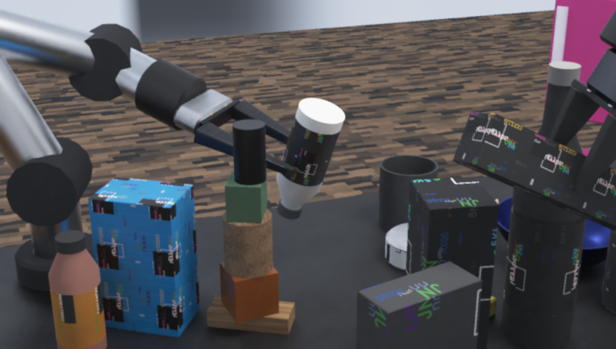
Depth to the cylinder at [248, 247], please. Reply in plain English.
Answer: From the viewpoint of this photo, the cylinder at [248, 247] is 906 millimetres away.
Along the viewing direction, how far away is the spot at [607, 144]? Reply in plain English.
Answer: The distance between the lens and the spot at [607, 144] is 691 millimetres.
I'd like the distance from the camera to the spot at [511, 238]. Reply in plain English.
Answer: The spot at [511, 238] has a depth from the camera of 907 millimetres.
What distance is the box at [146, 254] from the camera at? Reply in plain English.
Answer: The photo places the box at [146, 254] at a depth of 912 millimetres.
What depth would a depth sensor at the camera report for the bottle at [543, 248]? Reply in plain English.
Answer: The bottle at [543, 248] appears at a camera distance of 876 millimetres.
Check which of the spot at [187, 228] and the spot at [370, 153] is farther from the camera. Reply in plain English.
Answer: Between the spot at [187, 228] and the spot at [370, 153], the object deeper in the scene is the spot at [370, 153].
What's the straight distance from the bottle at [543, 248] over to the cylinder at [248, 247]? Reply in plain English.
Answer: The estimated distance from the cylinder at [248, 247] to the bottle at [543, 248] is 303 millimetres.
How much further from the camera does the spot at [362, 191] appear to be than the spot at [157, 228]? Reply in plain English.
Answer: From the camera, the spot at [362, 191] is more distant than the spot at [157, 228] by 2249 millimetres.
